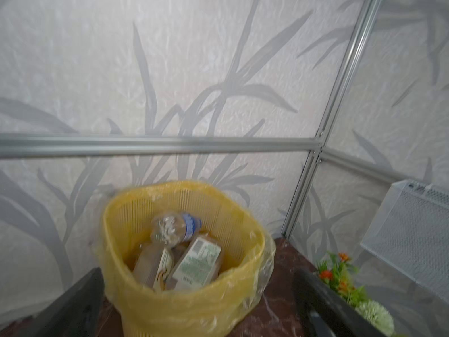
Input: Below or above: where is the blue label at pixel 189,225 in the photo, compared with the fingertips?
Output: Above
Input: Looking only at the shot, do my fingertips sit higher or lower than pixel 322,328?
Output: Higher
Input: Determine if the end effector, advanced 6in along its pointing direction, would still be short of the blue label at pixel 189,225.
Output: Yes
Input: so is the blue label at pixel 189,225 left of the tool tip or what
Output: Yes
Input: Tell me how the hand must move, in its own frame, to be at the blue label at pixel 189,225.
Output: Left: 0.6in, down: 7.3in and forward: 9.7in
